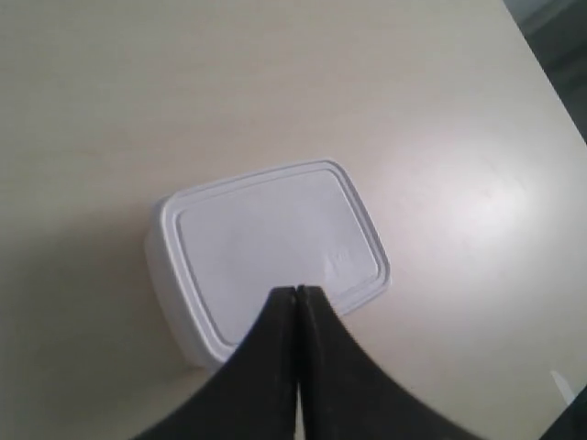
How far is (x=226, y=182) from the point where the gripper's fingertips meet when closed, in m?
0.23

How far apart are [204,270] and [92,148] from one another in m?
0.15

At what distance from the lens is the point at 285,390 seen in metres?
0.07

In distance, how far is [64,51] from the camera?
0.39 meters

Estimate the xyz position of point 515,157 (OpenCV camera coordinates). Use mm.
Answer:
(334, -64, 681)

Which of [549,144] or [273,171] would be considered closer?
[273,171]

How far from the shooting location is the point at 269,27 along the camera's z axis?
0.53 m

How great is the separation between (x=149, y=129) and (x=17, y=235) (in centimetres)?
13.6

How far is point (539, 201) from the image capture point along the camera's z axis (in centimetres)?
66.8

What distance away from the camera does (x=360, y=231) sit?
1.310 feet

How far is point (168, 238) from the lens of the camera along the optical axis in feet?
0.98

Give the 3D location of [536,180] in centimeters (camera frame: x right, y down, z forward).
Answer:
(36.7, -2.9, 68.6)

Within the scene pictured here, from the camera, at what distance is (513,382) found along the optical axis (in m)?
0.50

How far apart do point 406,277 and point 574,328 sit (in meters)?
0.28

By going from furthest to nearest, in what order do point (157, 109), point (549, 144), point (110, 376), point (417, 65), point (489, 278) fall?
point (549, 144) → point (417, 65) → point (489, 278) → point (157, 109) → point (110, 376)

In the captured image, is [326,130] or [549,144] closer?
[326,130]

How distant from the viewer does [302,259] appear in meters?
0.35

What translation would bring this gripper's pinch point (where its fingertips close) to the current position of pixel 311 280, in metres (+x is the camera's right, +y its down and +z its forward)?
(0.013, 0.031, 0.229)

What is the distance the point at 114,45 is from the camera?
16.41 inches

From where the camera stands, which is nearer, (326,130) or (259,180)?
(259,180)

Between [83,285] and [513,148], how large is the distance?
61.8 centimetres

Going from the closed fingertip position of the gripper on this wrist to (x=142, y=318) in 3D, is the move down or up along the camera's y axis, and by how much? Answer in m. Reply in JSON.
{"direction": "down", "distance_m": 0.057}

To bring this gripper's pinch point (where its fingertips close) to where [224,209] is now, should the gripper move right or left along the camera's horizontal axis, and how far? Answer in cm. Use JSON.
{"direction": "left", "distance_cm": 5.1}

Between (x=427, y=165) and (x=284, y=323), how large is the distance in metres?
0.52

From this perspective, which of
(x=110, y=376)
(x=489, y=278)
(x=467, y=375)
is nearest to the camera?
(x=110, y=376)

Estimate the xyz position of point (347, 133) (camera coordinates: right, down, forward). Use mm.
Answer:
(64, -77, 523)

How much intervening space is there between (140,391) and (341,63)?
16.81 inches
